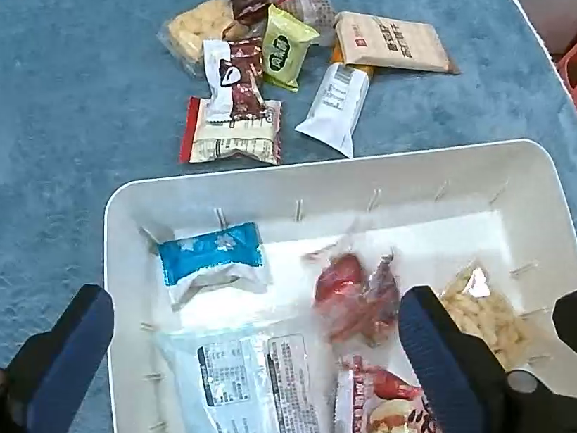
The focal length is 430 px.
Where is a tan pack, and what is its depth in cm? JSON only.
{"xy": [368, 39], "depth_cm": 37.4}
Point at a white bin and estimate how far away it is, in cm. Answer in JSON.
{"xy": [447, 207], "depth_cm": 33.1}
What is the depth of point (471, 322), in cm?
26.9
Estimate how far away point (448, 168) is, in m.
0.292
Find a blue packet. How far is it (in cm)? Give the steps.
Position in the image: (216, 258)
Edges: (163, 275), (262, 253)
Apparent span = sqrt((262 - 163)^2 + (275 - 253)^2) = 101 px
Real span: about 7.6 cm
Distance from the camera = focal length * real span / apparent span = 430 * 7.6 / 101 = 32.4 cm
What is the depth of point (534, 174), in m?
0.278
